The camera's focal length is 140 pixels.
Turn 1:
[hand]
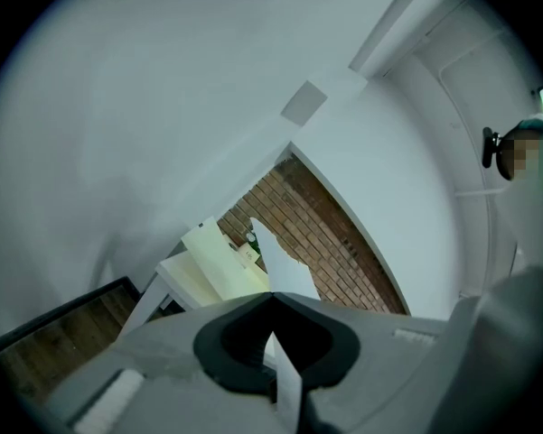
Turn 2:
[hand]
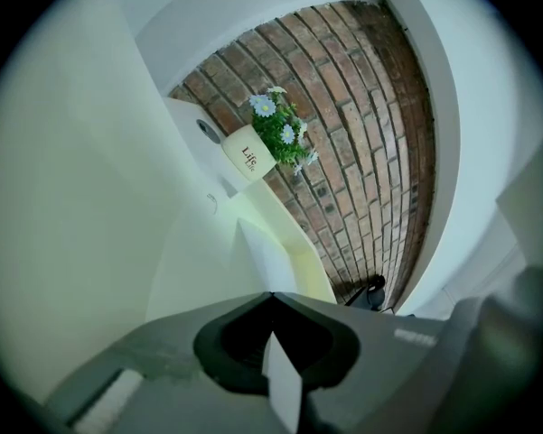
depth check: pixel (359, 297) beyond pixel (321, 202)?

Yes

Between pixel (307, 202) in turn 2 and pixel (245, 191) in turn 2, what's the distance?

~312 millimetres

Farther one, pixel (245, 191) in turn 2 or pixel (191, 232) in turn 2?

Pixel (245, 191) in turn 2 lies farther out.

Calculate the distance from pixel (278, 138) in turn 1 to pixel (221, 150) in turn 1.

Just about 300 millimetres.

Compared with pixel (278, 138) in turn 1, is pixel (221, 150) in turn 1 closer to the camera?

Yes

